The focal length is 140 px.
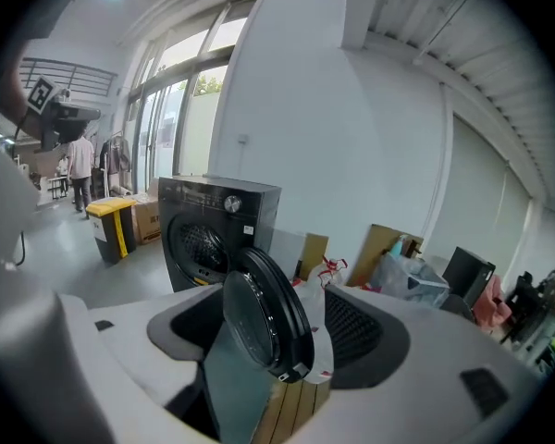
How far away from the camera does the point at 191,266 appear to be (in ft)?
2.485

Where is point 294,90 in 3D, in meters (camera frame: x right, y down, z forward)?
(0.167, -1.219, 1.007)

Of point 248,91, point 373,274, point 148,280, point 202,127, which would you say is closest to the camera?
point 148,280

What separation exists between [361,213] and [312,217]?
46.4 cm

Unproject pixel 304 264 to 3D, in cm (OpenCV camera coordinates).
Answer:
(27.8, 42.8, 138.6)

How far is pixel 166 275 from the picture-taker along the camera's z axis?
100.7 cm

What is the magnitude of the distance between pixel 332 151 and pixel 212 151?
1.215m

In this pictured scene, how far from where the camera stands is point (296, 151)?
1.177 metres

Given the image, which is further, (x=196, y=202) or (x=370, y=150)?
(x=370, y=150)

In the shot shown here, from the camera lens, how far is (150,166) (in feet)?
6.620

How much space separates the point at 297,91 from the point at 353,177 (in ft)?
3.124

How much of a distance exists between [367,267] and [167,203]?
5.825 ft

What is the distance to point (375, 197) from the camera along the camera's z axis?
3.708 feet

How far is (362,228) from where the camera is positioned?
1234 millimetres

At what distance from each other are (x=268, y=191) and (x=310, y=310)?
2.426 feet

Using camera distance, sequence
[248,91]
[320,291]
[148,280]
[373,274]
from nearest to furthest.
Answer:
[320,291] → [148,280] → [248,91] → [373,274]

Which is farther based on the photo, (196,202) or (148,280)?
(148,280)

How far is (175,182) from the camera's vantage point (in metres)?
0.580

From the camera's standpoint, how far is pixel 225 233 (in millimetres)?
598

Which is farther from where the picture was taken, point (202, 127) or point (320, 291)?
point (202, 127)

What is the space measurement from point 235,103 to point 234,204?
1.331m

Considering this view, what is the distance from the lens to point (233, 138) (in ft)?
4.143

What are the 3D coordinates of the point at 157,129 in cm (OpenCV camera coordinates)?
(-221.1, -170.6, 181.4)
